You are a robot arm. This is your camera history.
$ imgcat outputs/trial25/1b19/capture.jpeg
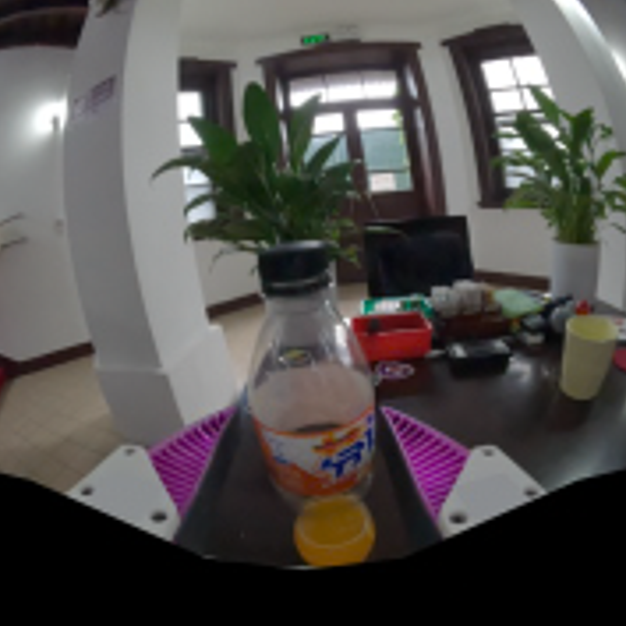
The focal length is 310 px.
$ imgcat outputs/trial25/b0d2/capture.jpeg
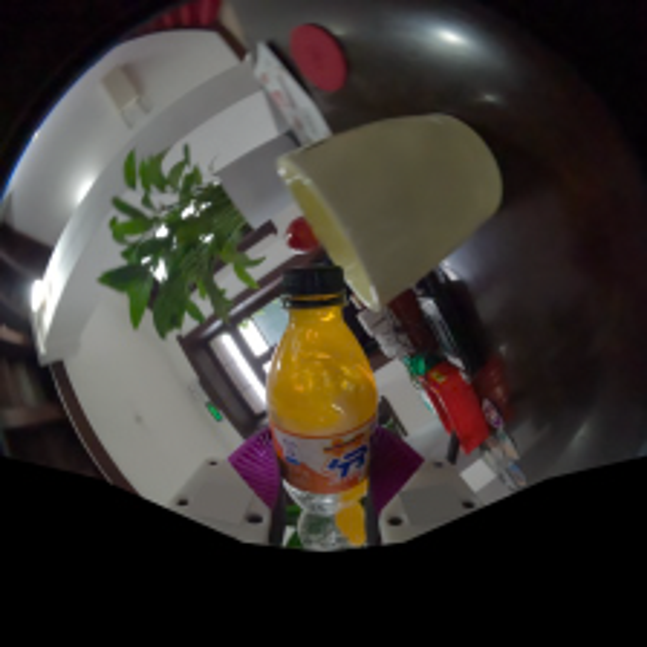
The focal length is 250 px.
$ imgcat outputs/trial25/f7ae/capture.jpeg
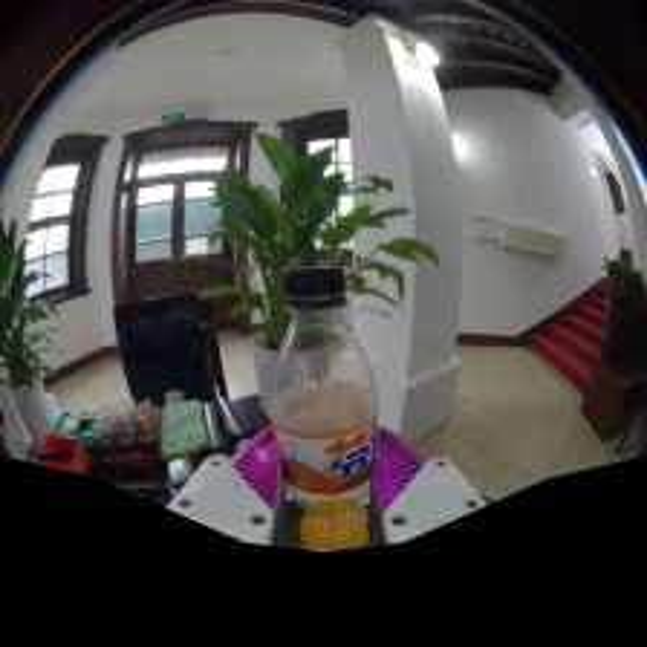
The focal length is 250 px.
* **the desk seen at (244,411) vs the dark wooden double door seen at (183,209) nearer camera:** the desk
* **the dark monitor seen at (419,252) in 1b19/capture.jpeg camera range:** 103 cm
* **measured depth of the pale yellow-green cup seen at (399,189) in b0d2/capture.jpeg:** 8 cm
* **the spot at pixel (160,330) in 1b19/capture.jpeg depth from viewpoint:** 119 cm
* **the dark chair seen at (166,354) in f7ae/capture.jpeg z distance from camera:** 73 cm
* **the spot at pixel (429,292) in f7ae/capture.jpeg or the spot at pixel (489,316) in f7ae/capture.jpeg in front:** the spot at pixel (429,292) in f7ae/capture.jpeg
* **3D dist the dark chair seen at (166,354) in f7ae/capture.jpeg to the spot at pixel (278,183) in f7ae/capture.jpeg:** 305 cm
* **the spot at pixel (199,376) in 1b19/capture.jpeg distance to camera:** 142 cm
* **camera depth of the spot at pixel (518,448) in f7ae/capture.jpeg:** 98 cm
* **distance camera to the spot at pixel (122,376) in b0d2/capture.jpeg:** 227 cm
